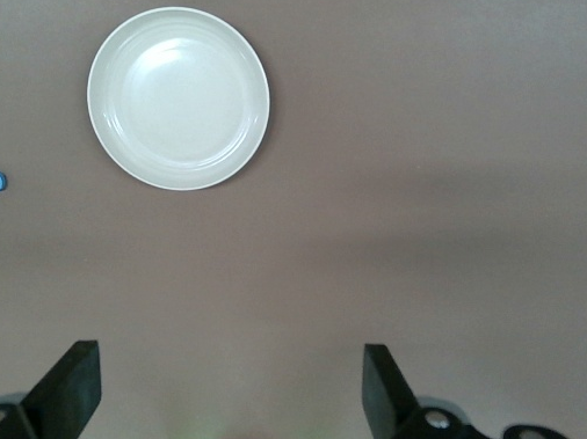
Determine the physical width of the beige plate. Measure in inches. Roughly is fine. 8 inches
